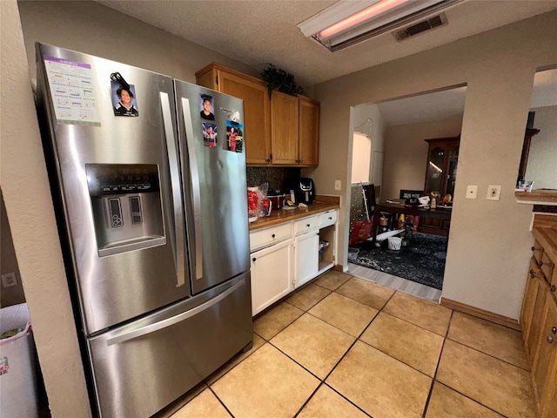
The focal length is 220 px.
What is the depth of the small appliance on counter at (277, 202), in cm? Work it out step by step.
Edge pixels: (276, 192), (276, 210)
Physical size ~ 20.0 cm
Size in pixels = 210 - 192 = 18 px
Distance from the camera = focal length * physical size / size in pixels = 220 * 20.0 / 18 = 244.4 cm
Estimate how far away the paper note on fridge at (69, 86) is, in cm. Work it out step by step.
Edge pixels: (44, 55), (99, 126)
Physical size ~ 32.6 cm
Size in pixels = sqrt((99 - 44)**2 + (126 - 55)**2) = 90 px
Distance from the camera = focal length * physical size / size in pixels = 220 * 32.6 / 90 = 79.7 cm
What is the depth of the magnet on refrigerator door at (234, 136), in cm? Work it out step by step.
Edge pixels: (234, 121), (235, 152)
Physical size ~ 19.0 cm
Size in pixels = sqrt((235 - 234)**2 + (152 - 121)**2) = 31 px
Distance from the camera = focal length * physical size / size in pixels = 220 * 19.0 / 31 = 134.8 cm
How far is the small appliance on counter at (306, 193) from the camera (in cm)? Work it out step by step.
Edge pixels: (305, 177), (305, 205)
Physical size ~ 35.3 cm
Size in pixels = 205 - 177 = 28 px
Distance from the camera = focal length * physical size / size in pixels = 220 * 35.3 / 28 = 277.4 cm
